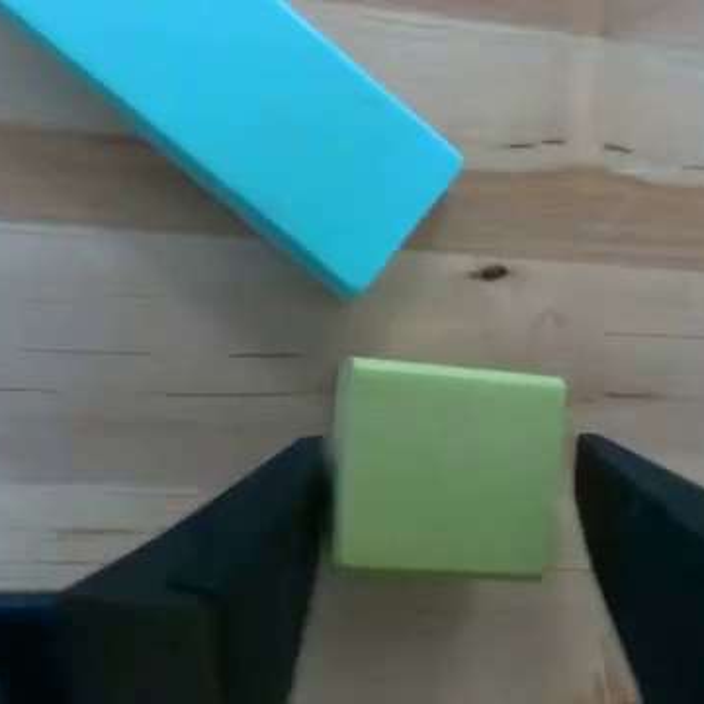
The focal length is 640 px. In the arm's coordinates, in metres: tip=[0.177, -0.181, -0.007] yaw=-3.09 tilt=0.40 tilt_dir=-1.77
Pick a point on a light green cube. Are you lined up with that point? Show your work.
Light green cube: at (448, 466)
Going straight down, the gripper lands at: (459, 462)
Gap right in the picture ~ -0.005 m
Gap up in the picture ~ 0.002 m
Picture right, in the arm's axes = (cos(yaw), sin(yaw)) = (cos(-3.09), sin(-3.09)) = (-0.999, -0.052)
Picture up, in the arm's axes = (-sin(yaw), cos(yaw)) = (0.052, -0.999)
Move = gap right * picture right + gap up * picture up = -0.005 * (-0.999, -0.052) + 0.002 * (0.052, -0.999) = (0.005, -0.002) m
Target = tip + move = (0.177, -0.181) + (0.005, -0.002) = (0.182, -0.183) m
Distance to move = sqrt(0.005**2 + (-0.002)**2) = 0.005 m
Lined up (within 0.02 m)? 0.005 < 0.02, so yes
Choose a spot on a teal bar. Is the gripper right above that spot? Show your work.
Teal bar: at (229, 118)
Going straight down, the gripper lands at: (459, 462)
Gap right in the picture ~ -0.038 m
Gap up in the picture ~ 0.055 m
Picture right, in the arm's axes = (cos(yaw), sin(yaw)) = (cos(-3.09), sin(-3.09)) = (-0.999, -0.052)
Picture up, in the arm's axes = (-sin(yaw), cos(yaw)) = (0.052, -0.999)
Move = gap right * picture right + gap up * picture up = -0.038 * (-0.999, -0.052) + 0.055 * (0.052, -0.999) = (0.041, -0.053) m
Target = tip + move = (0.177, -0.181) + (0.041, -0.053) = (0.218, -0.234) m
Distance to move = sqrt(0.041**2 + (-0.053)**2) = 0.067 m
Lined up (within 0.02 m)? 0.067 >= 0.02, so no
